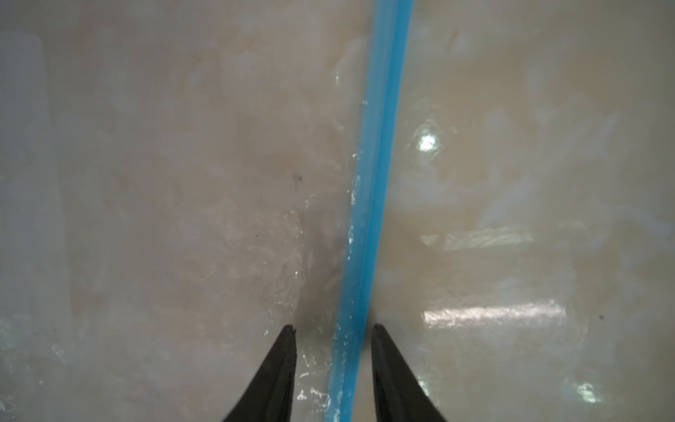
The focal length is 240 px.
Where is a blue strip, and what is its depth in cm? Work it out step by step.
Position in the image: (376, 116)
Edge pixels: (351, 208), (382, 212)
Apparent span = sqrt((382 - 351)^2 + (212 - 208)^2) = 31 px
Real span: about 1.1 cm
Distance from the camera = focal length * real span / apparent span = 240 * 1.1 / 31 = 8.5 cm
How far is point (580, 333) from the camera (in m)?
0.085
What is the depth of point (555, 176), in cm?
7.6
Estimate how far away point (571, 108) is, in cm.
7.2
